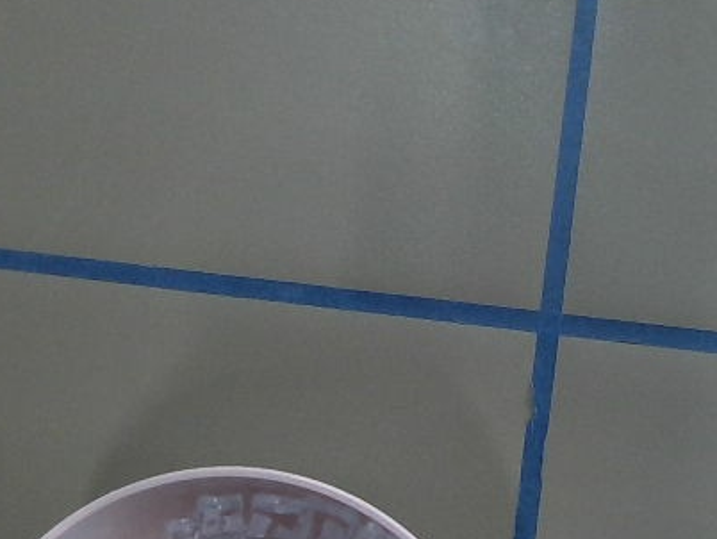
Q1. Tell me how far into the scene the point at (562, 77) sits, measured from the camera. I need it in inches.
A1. It's roughly 15.3 inches from the lens.

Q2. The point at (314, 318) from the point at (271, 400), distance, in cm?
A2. 4.3 centimetres

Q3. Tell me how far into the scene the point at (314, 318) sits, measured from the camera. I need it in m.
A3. That's 0.390 metres.

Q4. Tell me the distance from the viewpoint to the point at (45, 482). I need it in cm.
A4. The camera is 39.9 centimetres from the point at (45, 482).

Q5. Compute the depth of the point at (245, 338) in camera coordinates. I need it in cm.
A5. The point at (245, 338) sits about 39.4 centimetres away.

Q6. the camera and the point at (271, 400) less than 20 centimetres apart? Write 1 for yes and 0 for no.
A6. 0

